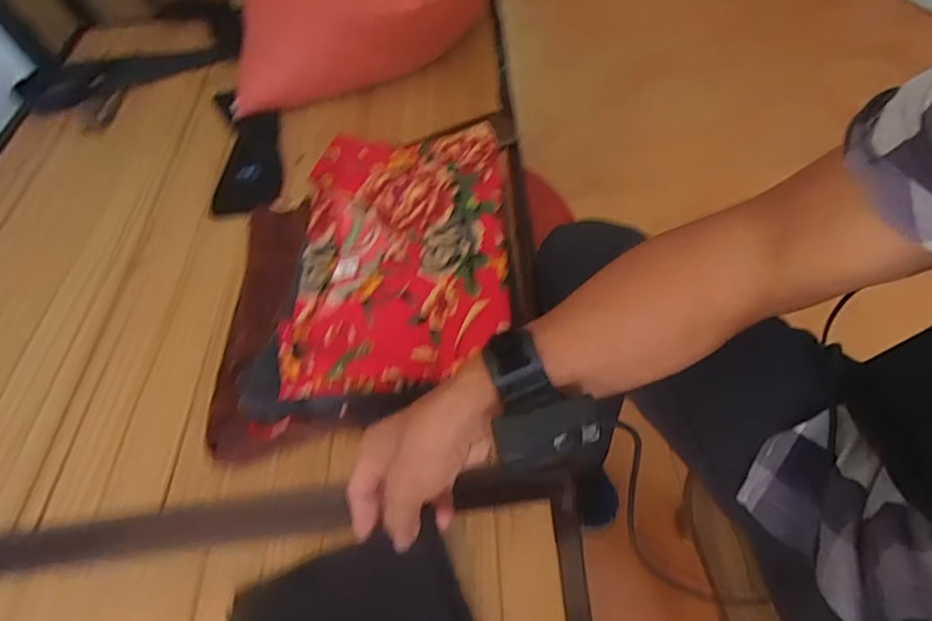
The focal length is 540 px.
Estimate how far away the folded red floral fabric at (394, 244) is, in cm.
55.9
